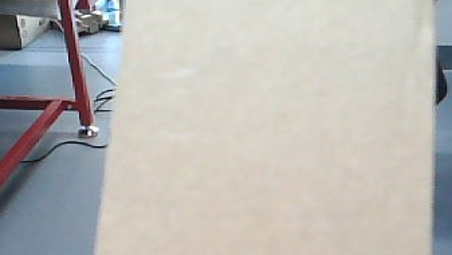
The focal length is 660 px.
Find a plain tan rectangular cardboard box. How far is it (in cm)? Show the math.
Position in the image: (263, 189)
Edges: (96, 239), (430, 246)
Size in the image = sqrt((430 - 96)^2 + (246 - 239)^2) = 334 px
Real size: about 4.4 cm
Distance = focal length * real size / size in the image = 660 * 4.4 / 334 = 8.7 cm
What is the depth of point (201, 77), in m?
0.089
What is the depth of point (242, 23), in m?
0.090
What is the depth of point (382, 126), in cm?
8.7
